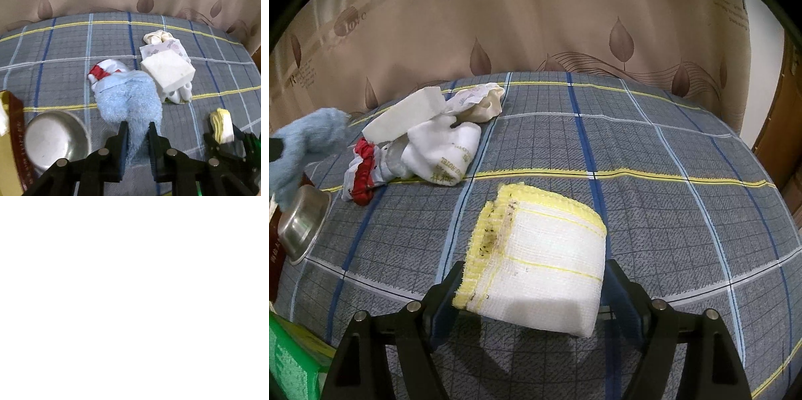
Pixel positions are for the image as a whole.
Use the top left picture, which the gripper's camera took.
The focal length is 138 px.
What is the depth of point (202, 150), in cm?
23.3
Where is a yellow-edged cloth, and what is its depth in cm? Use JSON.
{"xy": [221, 124], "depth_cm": 23.2}
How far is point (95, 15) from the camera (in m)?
0.320
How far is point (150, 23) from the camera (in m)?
0.351
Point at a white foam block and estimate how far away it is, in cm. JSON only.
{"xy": [169, 72], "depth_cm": 20.6}
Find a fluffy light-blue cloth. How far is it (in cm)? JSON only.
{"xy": [130, 99], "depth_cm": 14.0}
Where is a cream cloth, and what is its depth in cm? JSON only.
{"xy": [157, 36], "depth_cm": 31.1}
